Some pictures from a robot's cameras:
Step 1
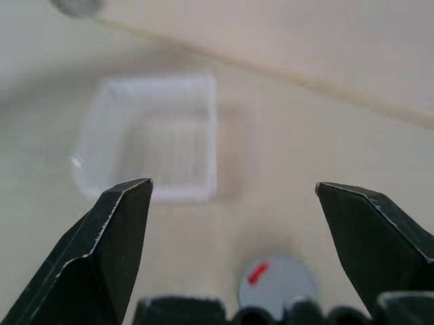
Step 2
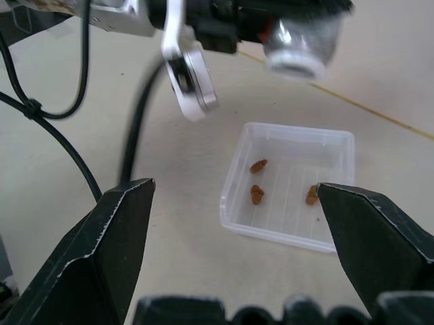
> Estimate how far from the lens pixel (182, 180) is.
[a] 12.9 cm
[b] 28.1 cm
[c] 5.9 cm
b
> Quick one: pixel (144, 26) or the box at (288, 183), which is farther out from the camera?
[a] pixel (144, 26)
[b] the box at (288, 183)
b
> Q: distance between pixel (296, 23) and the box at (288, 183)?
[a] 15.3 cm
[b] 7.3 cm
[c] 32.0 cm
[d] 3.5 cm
a
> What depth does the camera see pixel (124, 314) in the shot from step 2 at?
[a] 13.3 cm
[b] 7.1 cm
b
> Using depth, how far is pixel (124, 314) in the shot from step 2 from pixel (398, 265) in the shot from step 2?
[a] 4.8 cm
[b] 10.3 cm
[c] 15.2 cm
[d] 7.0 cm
d
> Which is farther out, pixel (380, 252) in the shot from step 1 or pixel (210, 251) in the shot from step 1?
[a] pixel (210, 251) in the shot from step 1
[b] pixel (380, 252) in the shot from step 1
a
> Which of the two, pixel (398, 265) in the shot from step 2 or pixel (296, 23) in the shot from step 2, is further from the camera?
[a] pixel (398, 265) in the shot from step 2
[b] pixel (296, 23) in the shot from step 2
b
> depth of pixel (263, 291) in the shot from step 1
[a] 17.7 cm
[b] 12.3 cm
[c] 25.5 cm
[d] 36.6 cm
a
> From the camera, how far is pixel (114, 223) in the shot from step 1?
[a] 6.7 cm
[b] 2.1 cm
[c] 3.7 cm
a
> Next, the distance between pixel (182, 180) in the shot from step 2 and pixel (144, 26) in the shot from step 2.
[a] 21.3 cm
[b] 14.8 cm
b
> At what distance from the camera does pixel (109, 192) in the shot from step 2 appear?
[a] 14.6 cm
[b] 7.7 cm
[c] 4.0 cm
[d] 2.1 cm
b
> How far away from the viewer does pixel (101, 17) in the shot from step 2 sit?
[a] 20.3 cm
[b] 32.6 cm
a
